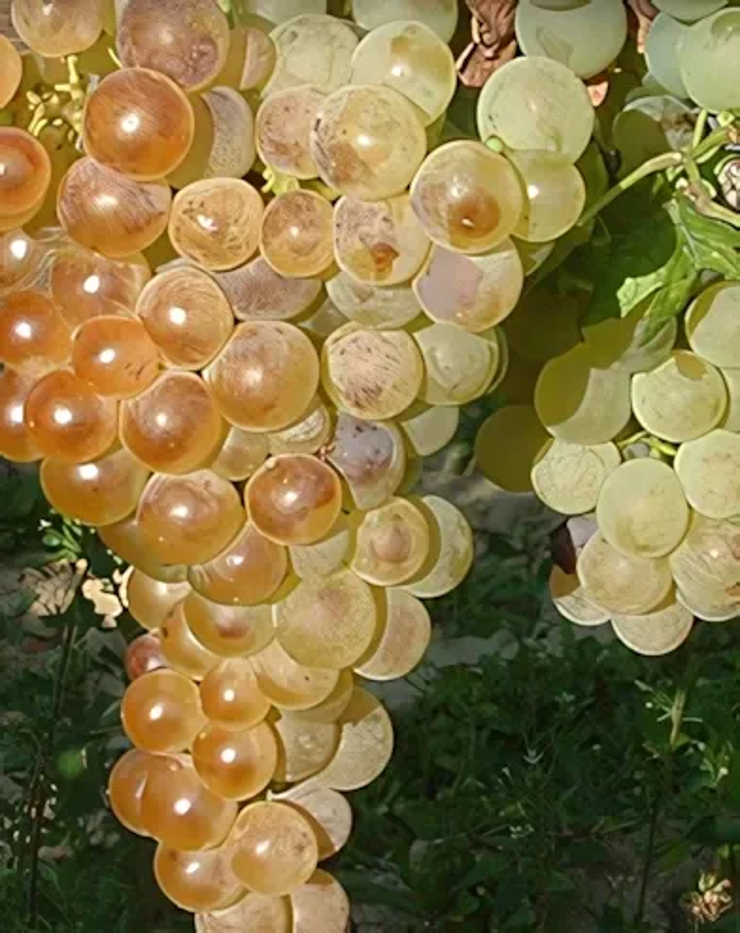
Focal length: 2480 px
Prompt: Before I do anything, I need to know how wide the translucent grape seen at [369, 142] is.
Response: 1.6 centimetres

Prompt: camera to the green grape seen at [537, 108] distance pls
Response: 35.0 centimetres

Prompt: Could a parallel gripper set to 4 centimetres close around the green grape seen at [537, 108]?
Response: yes

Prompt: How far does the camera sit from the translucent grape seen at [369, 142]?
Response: 34.3 centimetres

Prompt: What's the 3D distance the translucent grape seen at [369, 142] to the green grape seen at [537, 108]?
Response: 2.5 centimetres

